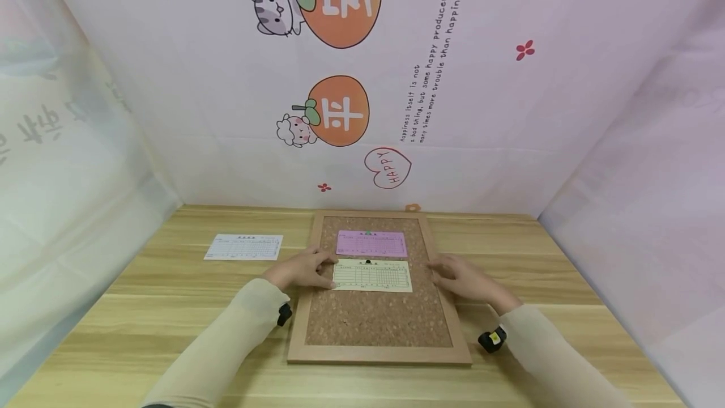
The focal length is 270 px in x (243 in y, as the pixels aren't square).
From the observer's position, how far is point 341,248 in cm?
62.5

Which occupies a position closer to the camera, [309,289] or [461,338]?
[461,338]

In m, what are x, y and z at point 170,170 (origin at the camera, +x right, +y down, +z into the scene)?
(-0.446, -0.089, 0.651)

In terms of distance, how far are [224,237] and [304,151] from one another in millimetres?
307

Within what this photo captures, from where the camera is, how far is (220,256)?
0.61 metres

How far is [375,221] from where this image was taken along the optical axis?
71.0 centimetres

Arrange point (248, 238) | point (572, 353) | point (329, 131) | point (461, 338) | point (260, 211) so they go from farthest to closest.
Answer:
point (260, 211), point (248, 238), point (329, 131), point (461, 338), point (572, 353)

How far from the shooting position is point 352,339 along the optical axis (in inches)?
18.13

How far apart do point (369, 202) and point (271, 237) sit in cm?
27.4

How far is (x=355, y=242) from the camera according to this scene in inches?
25.31

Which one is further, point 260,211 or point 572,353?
point 260,211

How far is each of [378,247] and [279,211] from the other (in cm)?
30.3

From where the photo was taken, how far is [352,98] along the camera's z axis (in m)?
0.52

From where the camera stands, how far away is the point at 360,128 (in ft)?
1.86

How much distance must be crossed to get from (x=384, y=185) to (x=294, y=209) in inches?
10.47

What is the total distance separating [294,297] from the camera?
0.52 m

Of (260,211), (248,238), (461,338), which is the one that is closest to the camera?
(461,338)

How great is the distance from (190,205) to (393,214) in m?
0.57

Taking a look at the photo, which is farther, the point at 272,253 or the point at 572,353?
the point at 272,253

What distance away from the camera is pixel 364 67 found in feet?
1.56

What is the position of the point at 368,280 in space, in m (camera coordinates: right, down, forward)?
(0.027, 0.177, 0.558)

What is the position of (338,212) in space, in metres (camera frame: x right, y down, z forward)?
(-0.046, 0.027, 0.743)

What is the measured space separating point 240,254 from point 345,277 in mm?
255
